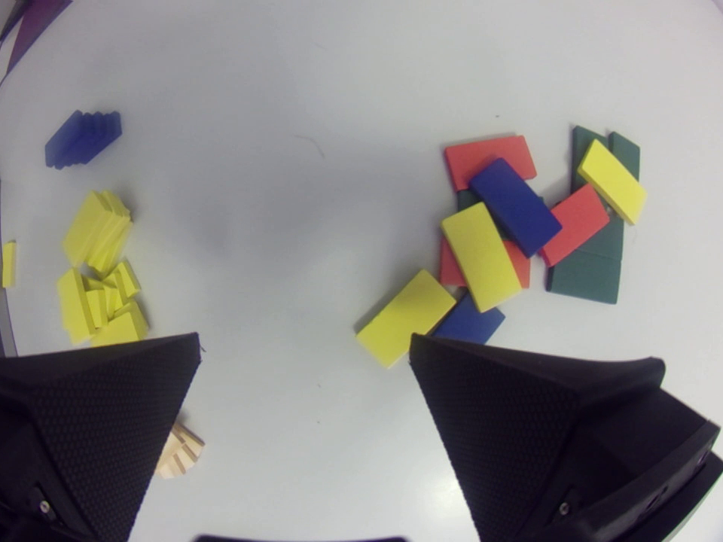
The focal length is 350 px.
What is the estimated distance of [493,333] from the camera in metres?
0.147

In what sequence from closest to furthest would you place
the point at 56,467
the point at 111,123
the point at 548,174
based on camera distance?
the point at 56,467 < the point at 548,174 < the point at 111,123

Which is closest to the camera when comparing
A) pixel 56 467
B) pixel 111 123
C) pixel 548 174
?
pixel 56 467

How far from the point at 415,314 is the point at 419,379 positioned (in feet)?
0.142

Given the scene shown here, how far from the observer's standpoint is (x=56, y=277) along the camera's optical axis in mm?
179

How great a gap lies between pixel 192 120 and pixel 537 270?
20.1cm

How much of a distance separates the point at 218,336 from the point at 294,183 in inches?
3.36

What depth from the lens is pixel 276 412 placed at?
0.511 ft

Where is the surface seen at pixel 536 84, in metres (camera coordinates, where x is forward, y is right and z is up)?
(0.149, 0.099, 0.097)

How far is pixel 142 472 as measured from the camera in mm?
64

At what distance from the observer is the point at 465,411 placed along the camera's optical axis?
78 mm

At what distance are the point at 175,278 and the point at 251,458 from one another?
106mm

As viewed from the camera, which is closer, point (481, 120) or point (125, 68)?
point (481, 120)

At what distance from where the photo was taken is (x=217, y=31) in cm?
17.3

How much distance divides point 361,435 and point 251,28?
241 mm

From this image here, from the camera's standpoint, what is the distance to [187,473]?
0.160m

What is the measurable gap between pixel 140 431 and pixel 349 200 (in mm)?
127

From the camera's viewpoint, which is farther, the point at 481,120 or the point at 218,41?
the point at 218,41

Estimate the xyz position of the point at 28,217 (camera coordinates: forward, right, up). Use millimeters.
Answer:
(189, -282, 43)

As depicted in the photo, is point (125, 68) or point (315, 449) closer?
point (315, 449)

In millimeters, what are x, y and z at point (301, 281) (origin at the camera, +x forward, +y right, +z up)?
(158, -27, -5)

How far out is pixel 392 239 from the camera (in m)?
0.154

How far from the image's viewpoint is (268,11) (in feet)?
0.555
